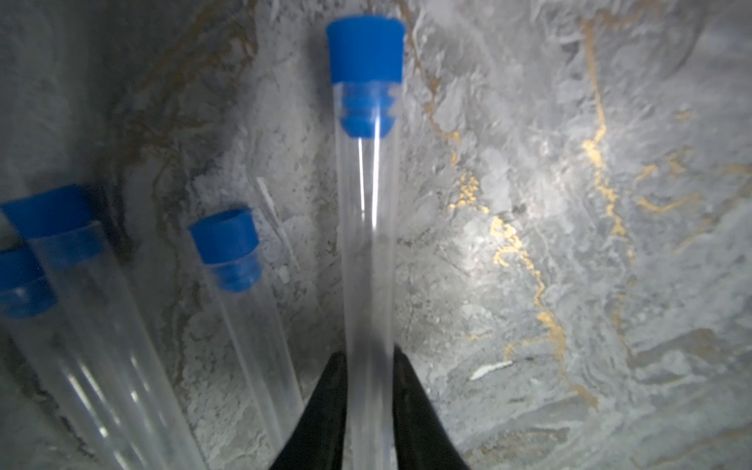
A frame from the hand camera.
If the tube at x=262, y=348 is dragged toward the blue cap at x=66, y=248, which side of the tube trails, left or right?
=> right
If I put my fingers on the left side of the blue cap at x=66, y=248, from the camera's view, are they between the blue cap at x=66, y=248 and the tube?
=> no
